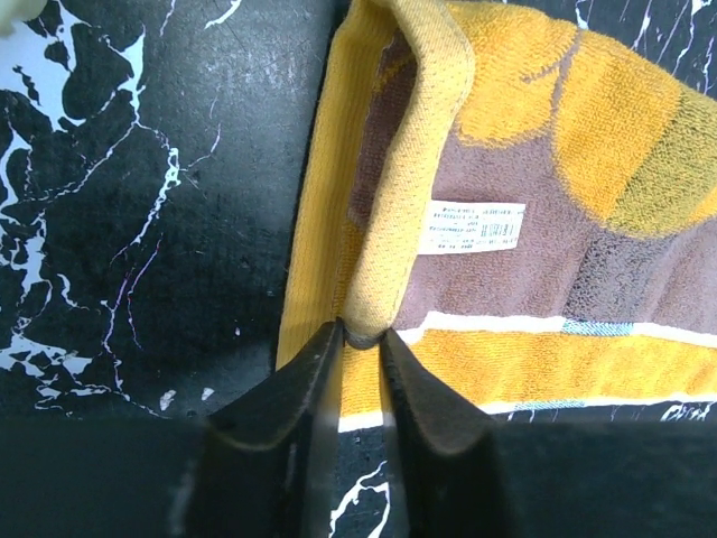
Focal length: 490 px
The point at column 699, row 318 is at a depth of 245mm.
The Euclidean distance from the point at column 157, row 230 to the point at column 699, row 318 measures 260mm.
The camera sees the point at column 283, row 372 at a depth of 104mm.
In camera coordinates, the point at column 454, row 332 has a depth of 180mm.
The estimated depth of the point at column 375, row 161 from the camera is 142mm.
In this image, the depth of the point at column 157, row 230 is roughly 130mm.
Seen from the camera, the point at column 195, row 229 lies at a depth of 134mm.
The camera sees the point at column 586, row 221 at a depth of 186mm.
